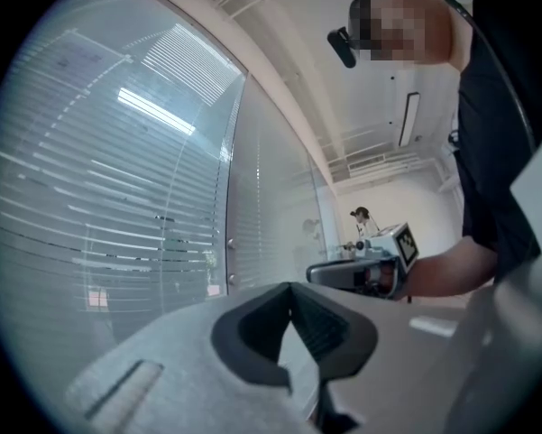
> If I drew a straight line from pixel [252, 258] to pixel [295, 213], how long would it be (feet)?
about 1.5 ft
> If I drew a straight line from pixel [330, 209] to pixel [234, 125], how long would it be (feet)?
about 5.9 ft
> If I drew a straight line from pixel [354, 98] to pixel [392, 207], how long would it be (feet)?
about 8.2 ft
